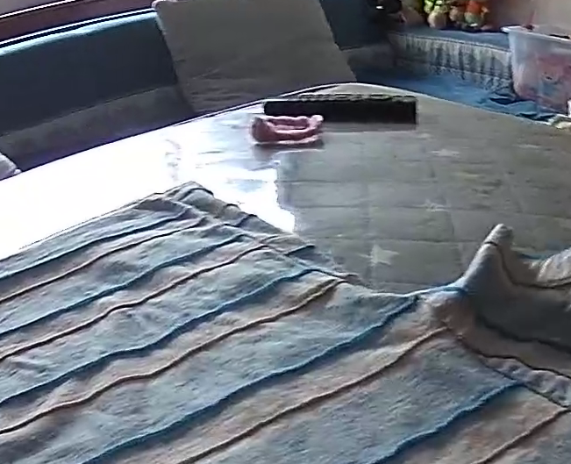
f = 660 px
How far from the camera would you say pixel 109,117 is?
195.8 centimetres.
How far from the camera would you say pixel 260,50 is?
210.8 centimetres.
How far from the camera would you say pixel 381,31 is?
249.4 centimetres.
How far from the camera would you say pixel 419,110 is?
71.1 centimetres.
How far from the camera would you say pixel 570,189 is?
48.4 centimetres.
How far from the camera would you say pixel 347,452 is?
22.8 centimetres.
